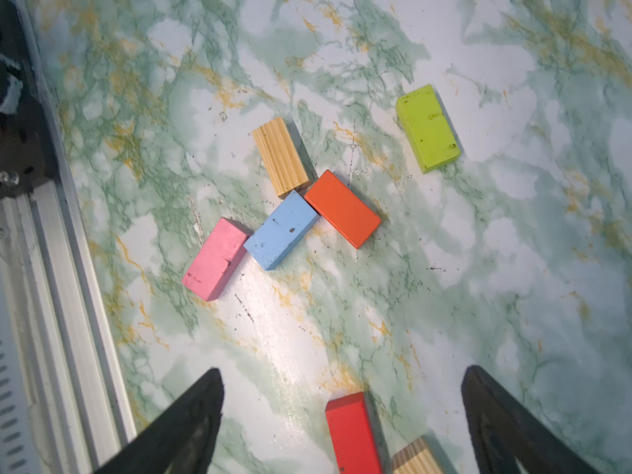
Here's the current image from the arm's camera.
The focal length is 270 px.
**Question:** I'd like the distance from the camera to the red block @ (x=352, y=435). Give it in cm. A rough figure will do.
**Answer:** Roughly 20 centimetres from the viewpoint.

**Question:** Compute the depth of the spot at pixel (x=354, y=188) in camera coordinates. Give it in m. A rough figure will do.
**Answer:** The depth is 0.23 metres.

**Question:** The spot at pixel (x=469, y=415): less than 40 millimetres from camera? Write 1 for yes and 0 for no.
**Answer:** 0

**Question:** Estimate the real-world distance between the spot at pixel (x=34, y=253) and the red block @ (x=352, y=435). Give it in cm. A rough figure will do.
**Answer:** Around 33 centimetres, point to point.

